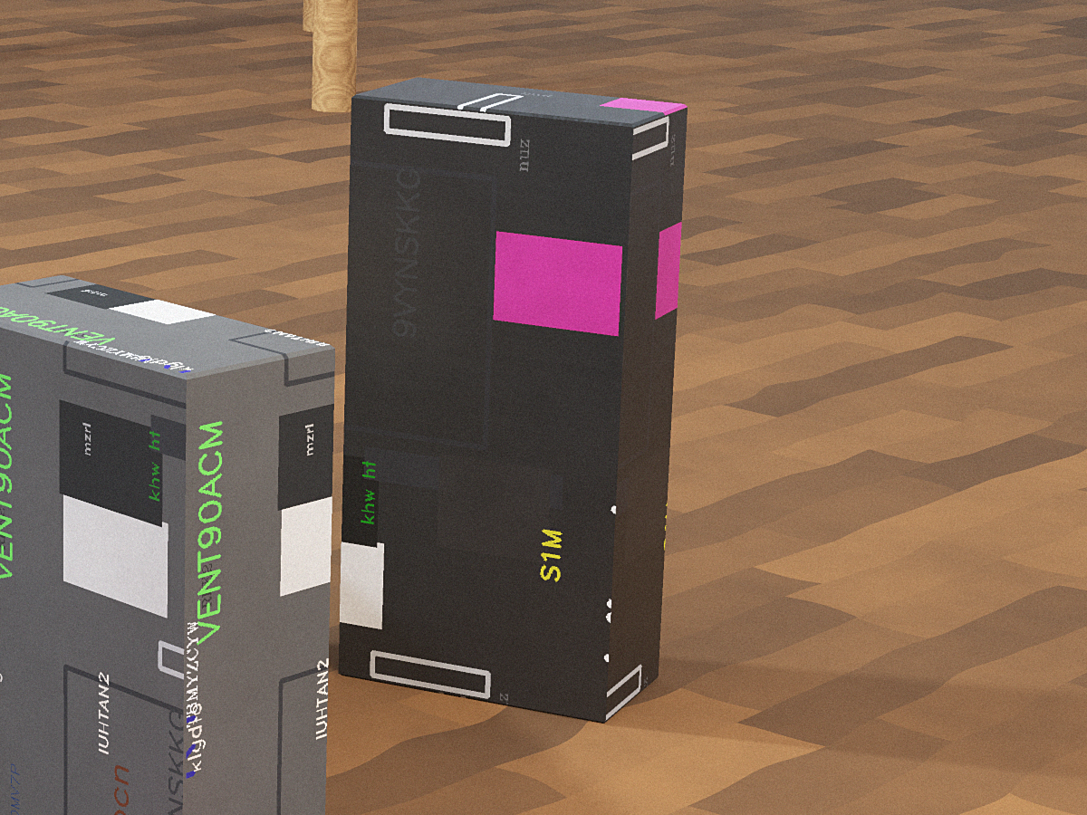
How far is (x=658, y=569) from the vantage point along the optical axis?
34.22 inches

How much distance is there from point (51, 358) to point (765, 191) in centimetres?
111.2

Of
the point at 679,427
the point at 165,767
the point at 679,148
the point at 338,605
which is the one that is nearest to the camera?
the point at 165,767

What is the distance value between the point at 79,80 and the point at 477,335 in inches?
47.02

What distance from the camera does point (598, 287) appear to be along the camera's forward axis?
32.09 inches

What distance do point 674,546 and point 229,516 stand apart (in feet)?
1.467

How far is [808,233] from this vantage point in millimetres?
1560

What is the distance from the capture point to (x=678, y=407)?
47.06 inches

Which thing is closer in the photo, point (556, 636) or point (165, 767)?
point (165, 767)

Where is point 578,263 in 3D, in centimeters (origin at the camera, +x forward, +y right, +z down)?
(81.6, 1.0, -4.0)

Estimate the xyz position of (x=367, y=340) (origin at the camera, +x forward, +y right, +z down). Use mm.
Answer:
(847, -50, -19)

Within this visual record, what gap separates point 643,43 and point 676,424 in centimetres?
113.1

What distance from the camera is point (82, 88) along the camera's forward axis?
1941 millimetres

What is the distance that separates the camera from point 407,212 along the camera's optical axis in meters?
0.833

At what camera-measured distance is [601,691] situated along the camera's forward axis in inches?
33.17

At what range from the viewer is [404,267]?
837 millimetres

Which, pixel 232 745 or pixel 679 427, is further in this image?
pixel 679 427

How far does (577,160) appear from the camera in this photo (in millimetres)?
809

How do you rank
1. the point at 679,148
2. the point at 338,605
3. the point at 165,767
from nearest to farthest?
the point at 165,767, the point at 679,148, the point at 338,605

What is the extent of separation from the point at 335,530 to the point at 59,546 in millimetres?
419

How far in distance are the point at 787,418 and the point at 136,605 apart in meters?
0.628

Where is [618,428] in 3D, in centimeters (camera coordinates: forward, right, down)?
(82.2, 2.1, 0.6)
